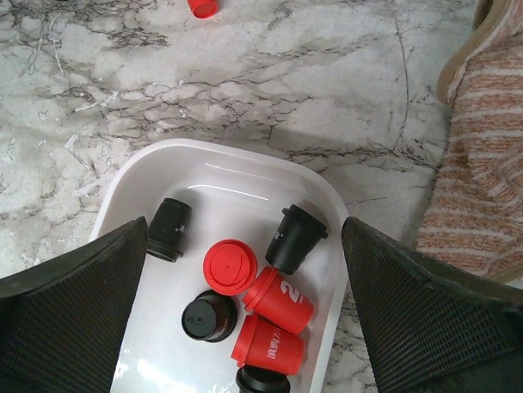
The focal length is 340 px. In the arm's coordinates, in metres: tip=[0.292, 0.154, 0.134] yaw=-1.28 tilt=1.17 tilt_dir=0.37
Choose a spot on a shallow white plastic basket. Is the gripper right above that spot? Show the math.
Shallow white plastic basket: pixel (236, 190)
Spot straight below the gripper: (267, 250)
Offset right in the image ≈ -0.026 m
Offset up in the image ≈ 0.050 m
Image right, in the arm's axes = (cos(yaw), sin(yaw)) = (cos(-1.28), sin(-1.28)) = (0.287, -0.958)
Image up, in the arm's axes = (-sin(yaw), cos(yaw)) = (0.958, 0.287)
Move = offset right * image right + offset up * image up = -0.026 * (0.287, -0.958) + 0.050 * (0.958, 0.287) = (0.040, 0.039) m
Target = tip + move = (0.292, 0.154) + (0.040, 0.039) = (0.332, 0.193) m
Length of the move = sqrt(0.040^2 + 0.039^2) = 0.056 m
Lined up (within 0.02 m)? 0.056 >= 0.02, so no
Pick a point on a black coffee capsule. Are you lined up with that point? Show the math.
Black coffee capsule: pixel (300, 233)
Spot straight below the gripper: (267, 250)
Offset right in the image ≈ 0.024 m
Offset up in the image ≈ 0.010 m
Image right, in the arm's axes = (cos(yaw), sin(yaw)) = (cos(-1.28), sin(-1.28)) = (0.287, -0.958)
Image up, in the arm's axes = (-sin(yaw), cos(yaw)) = (0.958, 0.287)
Move = offset right * image right + offset up * image up = 0.024 * (0.287, -0.958) + 0.010 * (0.958, 0.287) = (0.016, -0.020) m
Target = tip + move = (0.292, 0.154) + (0.016, -0.020) = (0.308, 0.134) m
Length of the move = sqrt(0.016^2 + (-0.020)^2) = 0.026 m
Lined up (within 0.02 m)? 0.026 >= 0.02, so no
